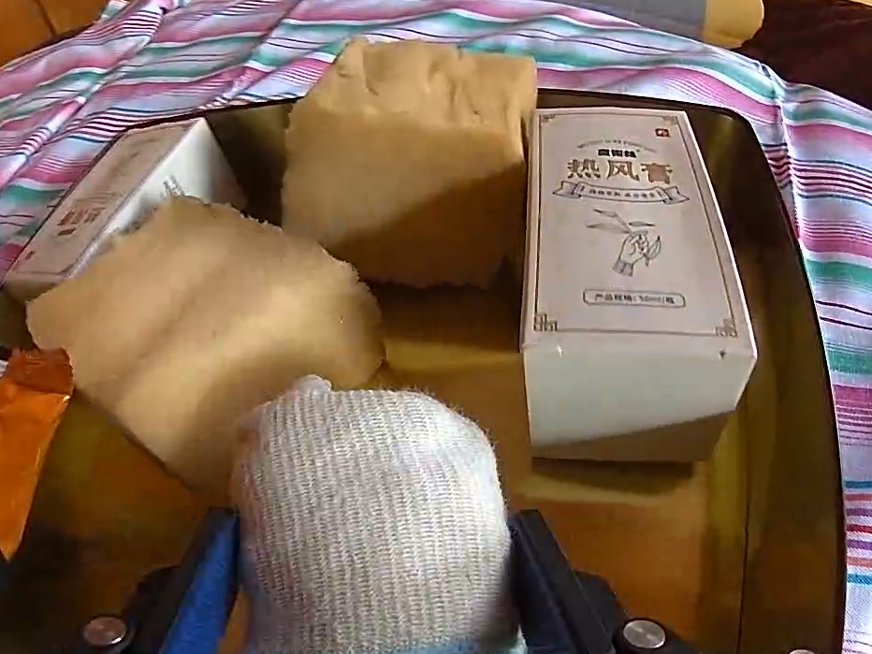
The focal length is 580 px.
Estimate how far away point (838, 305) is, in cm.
16.8
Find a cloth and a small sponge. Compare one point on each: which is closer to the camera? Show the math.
Cloth: at (367, 496), depth ≈ 10.5 cm
Small sponge: at (403, 150), depth ≈ 15.5 cm
Compare the depths: 10.5 < 15.5
Closer to the camera: cloth
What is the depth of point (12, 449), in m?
0.13
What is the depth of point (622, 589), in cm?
13.8
